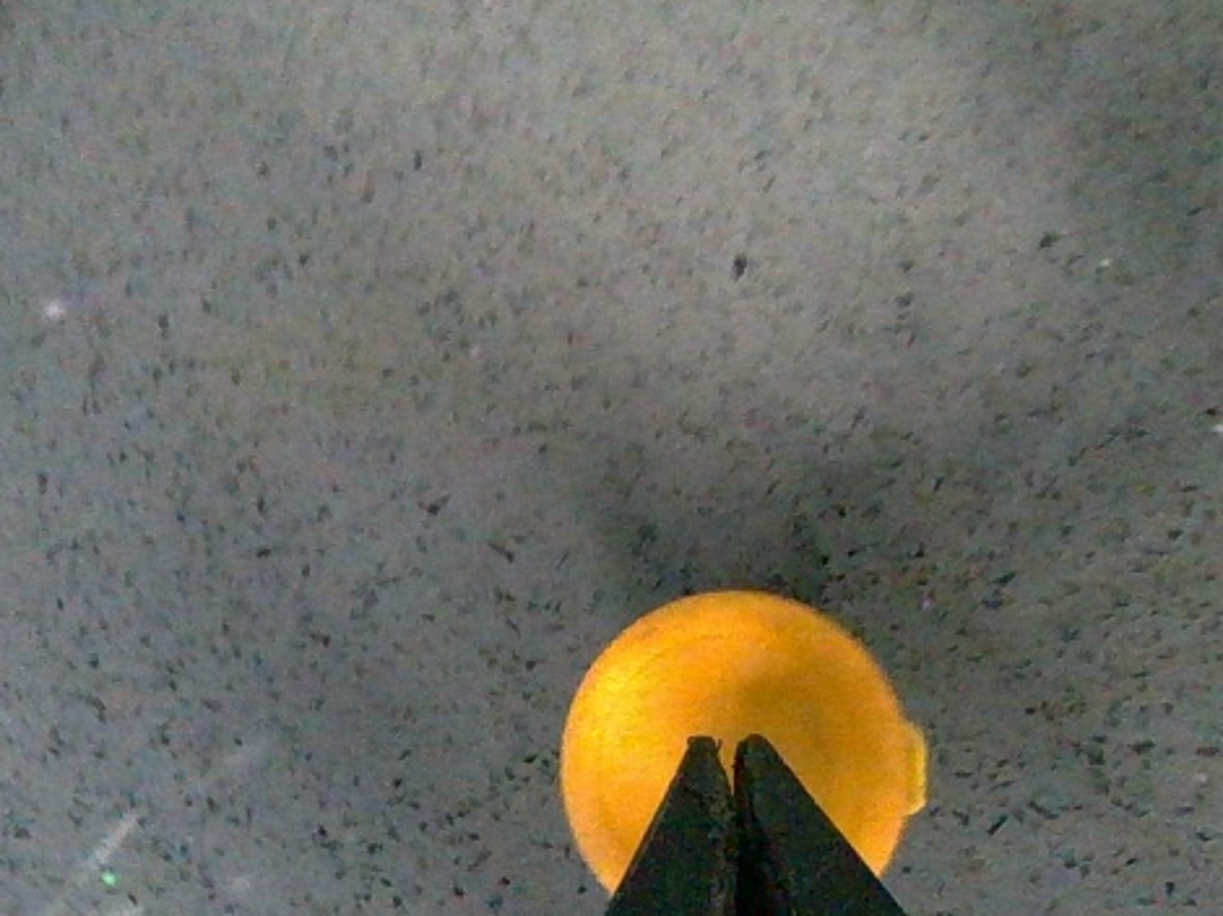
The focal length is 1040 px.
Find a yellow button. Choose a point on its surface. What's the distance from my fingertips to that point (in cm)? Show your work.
Where the fingertips would meet: pixel (727, 770), depth ≈ 10.0 cm
Yellow button: pixel (729, 667), depth ≈ 11.1 cm
Forward = object depth − fingertip depth = 11.1 − 10.0 = 1.1 cm
Right of the fingertips ≈ 0.1 cm
Down from the fingertips ≈ -0.9 cm
Total distance = √(forward² + right² + down²) = √(1.1² + 0.1² + (-0.9)²) = 1.4 cm
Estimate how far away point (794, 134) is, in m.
0.199
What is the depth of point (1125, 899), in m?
0.166
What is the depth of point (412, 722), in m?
0.187
